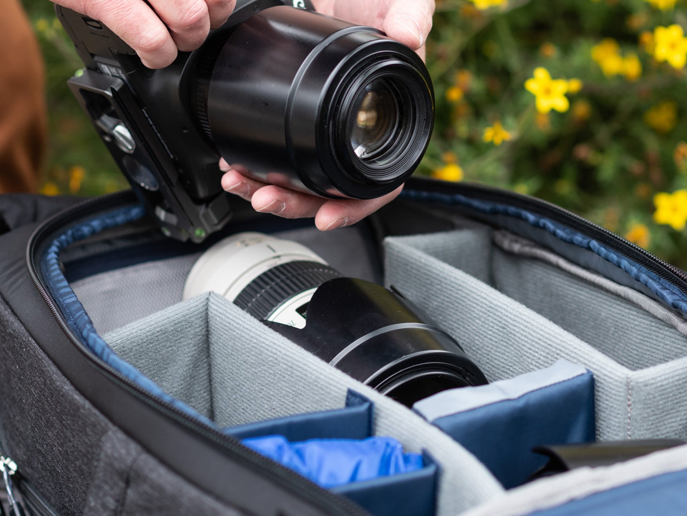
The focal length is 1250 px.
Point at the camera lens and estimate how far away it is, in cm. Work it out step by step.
Position in the image: (335, 317)
Opposite edges: (207, 252), (485, 382)
Span in the image = √((485 − 207)² + (382 − 252)²) = 307 px
True span ≈ 15.2 cm
Distance from the camera = focal length × true span ÷ span in the image = 1250 × 15.2 ÷ 307 = 61.9 cm
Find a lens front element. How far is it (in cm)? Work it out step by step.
Position in the image: (374, 121)
Opposite edges: (366, 160), (383, 79)
Span in the image = √((383 − 366)² + (160 − 79)²) = 83 px
True span ≈ 4.2 cm
Distance from the camera = focal length × true span ÷ span in the image = 1250 × 4.2 ÷ 83 = 63.3 cm
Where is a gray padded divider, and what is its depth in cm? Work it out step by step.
Position in the image: (279, 384)
Opposite edges: (131, 323), (501, 487)
Span in the image = √((501 − 131)² + (487 − 323)²) = 405 px
True span ≈ 20.1 cm
Distance from the camera = focal length × true span ÷ span in the image = 1250 × 20.1 ÷ 405 = 62.0 cm
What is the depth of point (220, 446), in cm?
50.7
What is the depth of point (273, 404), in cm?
61.2
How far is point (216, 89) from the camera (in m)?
0.617
